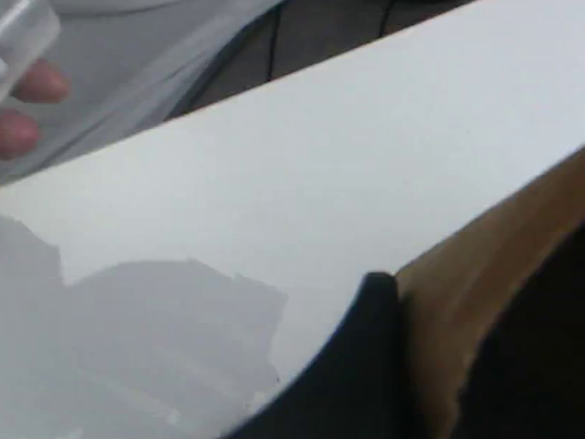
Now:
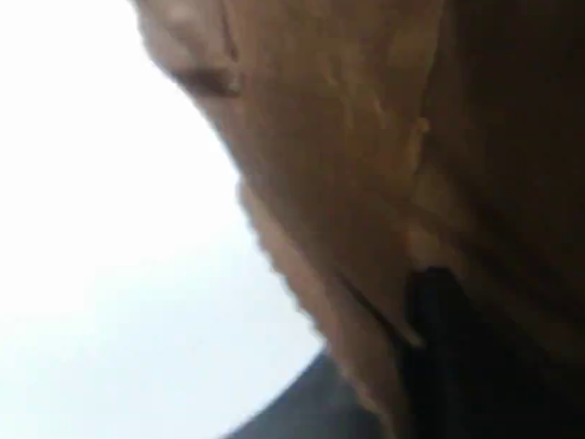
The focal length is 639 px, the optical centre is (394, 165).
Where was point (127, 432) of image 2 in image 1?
out of view
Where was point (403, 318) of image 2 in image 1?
on the gripper
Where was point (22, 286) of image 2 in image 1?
out of view
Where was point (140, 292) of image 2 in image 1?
out of view
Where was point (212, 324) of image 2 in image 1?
out of view
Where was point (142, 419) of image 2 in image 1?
out of view
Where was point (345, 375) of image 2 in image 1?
on the gripper
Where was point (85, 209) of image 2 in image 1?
out of view
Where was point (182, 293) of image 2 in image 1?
out of view
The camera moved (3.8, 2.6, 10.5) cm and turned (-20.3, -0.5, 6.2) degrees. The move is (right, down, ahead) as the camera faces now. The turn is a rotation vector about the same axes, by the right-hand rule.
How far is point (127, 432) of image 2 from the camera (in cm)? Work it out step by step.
Match in image 1: out of view, so can't triangulate
Estimated depth ≈ 26.6 cm
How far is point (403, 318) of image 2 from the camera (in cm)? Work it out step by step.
Match in image 1: it moves with the camera, so can't triangulate
Estimated depth ≈ 10.0 cm
